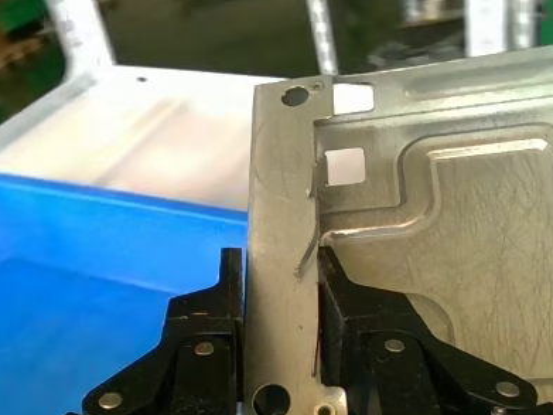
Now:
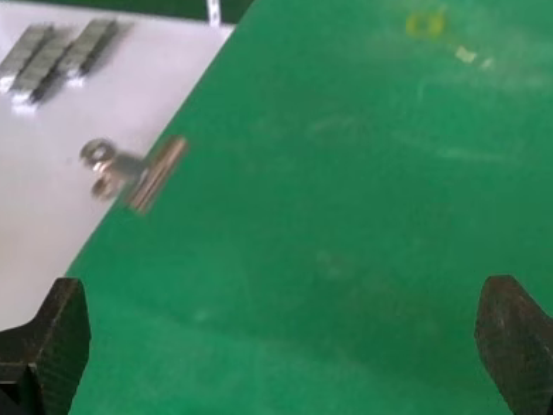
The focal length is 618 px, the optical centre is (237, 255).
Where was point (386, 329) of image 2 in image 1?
out of view
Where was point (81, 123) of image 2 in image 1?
out of view
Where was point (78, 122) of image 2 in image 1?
out of view
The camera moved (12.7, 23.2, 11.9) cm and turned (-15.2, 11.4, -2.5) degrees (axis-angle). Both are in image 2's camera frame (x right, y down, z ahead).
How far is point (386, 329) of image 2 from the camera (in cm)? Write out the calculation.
In image 1: out of view, so can't triangulate
Estimated depth ~ 34.6 cm
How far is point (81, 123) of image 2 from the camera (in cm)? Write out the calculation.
In image 1: out of view, so can't triangulate
Estimated depth ~ 64.1 cm
